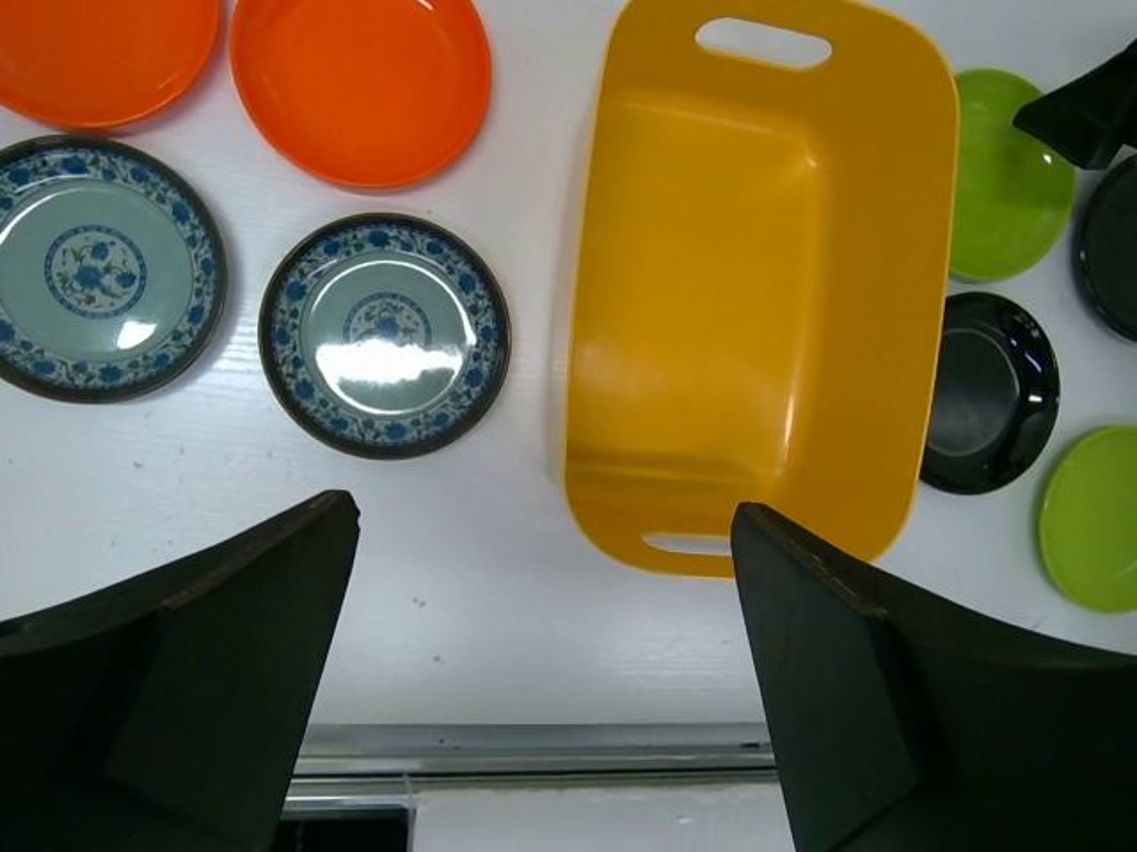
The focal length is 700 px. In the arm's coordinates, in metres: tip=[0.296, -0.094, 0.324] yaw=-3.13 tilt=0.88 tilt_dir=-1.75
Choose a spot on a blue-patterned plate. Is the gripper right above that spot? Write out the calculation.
Blue-patterned plate: pixel (384, 318)
Going straight down, the gripper lands at: (455, 445)
Gap right in the image ≈ -0.044 m
Gap up in the image ≈ 0.081 m
Image right, in the arm's axes = (cos(yaw), sin(yaw)) = (cos(-3.13), sin(-3.13)) = (-1.000, -0.012)
Image up, in the arm's axes = (-sin(yaw), cos(yaw)) = (0.012, -1.000)
Move = gap right × image right + gap up × image up = -0.044 × (-1.000, -0.012) + 0.081 × (0.012, -1.000) = (0.045, -0.080) m
New position = tip + move = (0.296, -0.094) + (0.045, -0.080) = (0.341, -0.174) m
Length of the move = √(0.045² + (-0.080)²) = 0.092 m
Lined up (within 0.02 m)? 0.092 ≥ 0.02, so no
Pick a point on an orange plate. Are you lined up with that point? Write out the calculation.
Orange plate: pixel (365, 89)
Going straight down, the gripper lands at: (455, 445)
Gap right in the image ≈ -0.055 m
Gap up in the image ≈ 0.220 m
Image right, in the arm's axes = (cos(yaw), sin(yaw)) = (cos(-3.13), sin(-3.13)) = (-1.000, -0.012)
Image up, in the arm's axes = (-sin(yaw), cos(yaw)) = (0.012, -1.000)
Move = gap right × image right + gap up × image up = -0.055 × (-1.000, -0.012) + 0.220 × (0.012, -1.000) = (0.058, -0.219) m
New position = tip + move = (0.296, -0.094) + (0.058, -0.219) = (0.354, -0.313) m
Length of the move = √(0.058² + (-0.219)²) = 0.227 m
Lined up (within 0.02 m)? 0.227 ≥ 0.02, so no
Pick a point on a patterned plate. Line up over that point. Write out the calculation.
Patterned plate: pixel (112, 256)
Going straight down, the gripper lands at: (455, 445)
Gap right in the image ≈ -0.199 m
Gap up in the image ≈ 0.112 m
Image right, in the arm's axes = (cos(yaw), sin(yaw)) = (cos(-3.13), sin(-3.13)) = (-1.000, -0.012)
Image up, in the arm's axes = (-sin(yaw), cos(yaw)) = (0.012, -1.000)
Move = gap right × image right + gap up × image up = -0.199 × (-1.000, -0.012) + 0.112 × (0.012, -1.000) = (0.200, -0.110) m
New position = tip + move = (0.296, -0.094) + (0.200, -0.110) = (0.496, -0.204) m
Length of the move = √(0.200² + (-0.110)²) = 0.228 m
Lined up before moving (within 0.02 m)? 0.228 ≥ 0.02, so no
